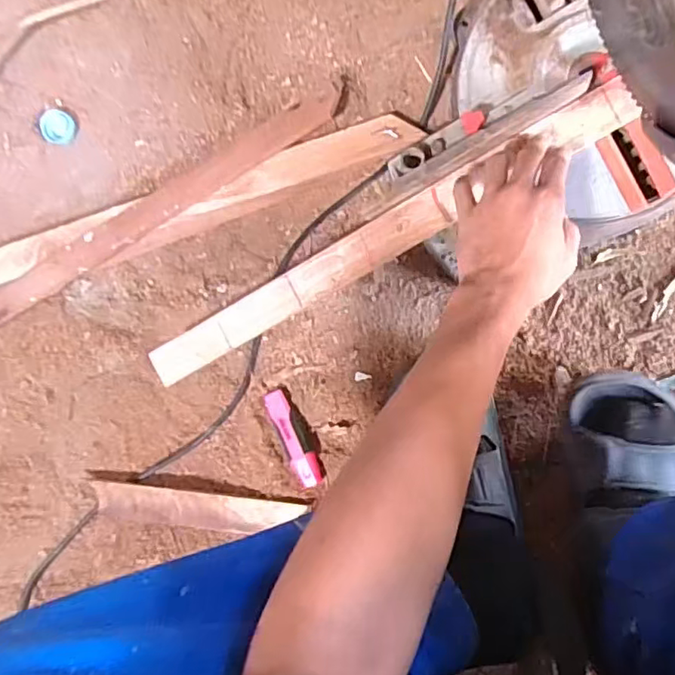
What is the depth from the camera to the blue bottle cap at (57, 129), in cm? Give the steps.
Edges: (37, 126), (78, 126)
Actual size across the line of sight ≈ 4.1 cm
Size in pixels = 78 − 37 = 41 px
Focal length ≈ 580 px
Distance from the camera = focal length × actual size / size in pixels = 580 × 4.1 / 41 = 58.0 cm
